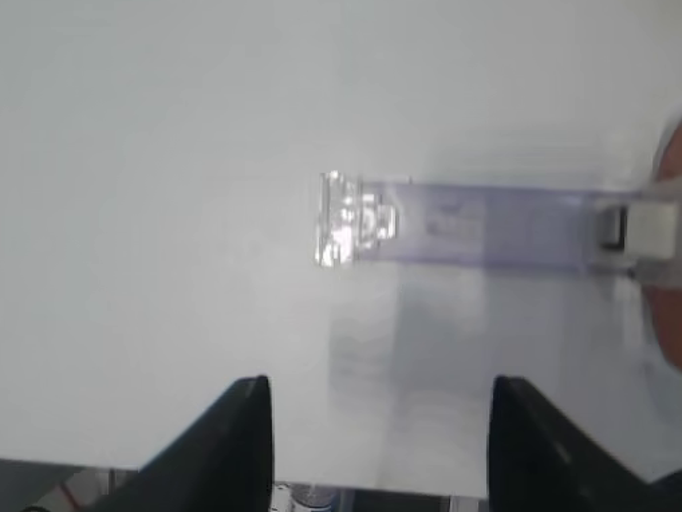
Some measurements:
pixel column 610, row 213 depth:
22.7 cm
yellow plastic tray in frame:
no
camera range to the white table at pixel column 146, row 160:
27.2 cm
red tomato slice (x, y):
not in this picture
